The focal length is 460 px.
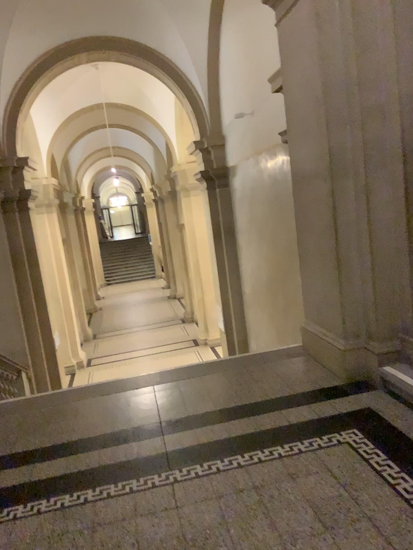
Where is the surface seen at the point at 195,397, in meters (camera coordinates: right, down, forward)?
(-0.09, 0.94, 3.48)

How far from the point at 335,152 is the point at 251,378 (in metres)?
1.86

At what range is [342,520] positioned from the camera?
201 centimetres

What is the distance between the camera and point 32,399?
3830 mm

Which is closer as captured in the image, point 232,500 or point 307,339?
point 232,500

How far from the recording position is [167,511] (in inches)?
87.5

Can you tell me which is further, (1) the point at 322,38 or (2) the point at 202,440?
(1) the point at 322,38

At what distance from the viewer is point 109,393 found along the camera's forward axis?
377 cm

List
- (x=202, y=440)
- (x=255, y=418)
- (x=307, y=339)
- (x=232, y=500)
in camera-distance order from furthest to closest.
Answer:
(x=307, y=339), (x=255, y=418), (x=202, y=440), (x=232, y=500)

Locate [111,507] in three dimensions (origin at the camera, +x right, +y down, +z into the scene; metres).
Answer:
(-0.48, 1.19, 2.32)

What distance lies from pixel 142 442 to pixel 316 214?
6.85 ft

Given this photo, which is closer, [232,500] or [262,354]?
[232,500]

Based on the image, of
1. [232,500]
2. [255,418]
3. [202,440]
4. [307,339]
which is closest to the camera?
[232,500]

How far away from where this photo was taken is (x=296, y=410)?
3.09m

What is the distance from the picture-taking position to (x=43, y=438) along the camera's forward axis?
312cm

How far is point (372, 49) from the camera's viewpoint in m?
2.94

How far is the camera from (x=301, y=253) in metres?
3.88

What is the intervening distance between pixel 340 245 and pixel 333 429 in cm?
131

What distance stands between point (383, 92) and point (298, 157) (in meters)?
0.78

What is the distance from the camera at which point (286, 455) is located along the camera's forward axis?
2559mm

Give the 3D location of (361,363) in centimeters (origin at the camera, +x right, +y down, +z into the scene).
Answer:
(111, 64, 329)

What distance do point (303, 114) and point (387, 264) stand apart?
127 centimetres

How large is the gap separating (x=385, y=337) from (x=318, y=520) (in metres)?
1.56
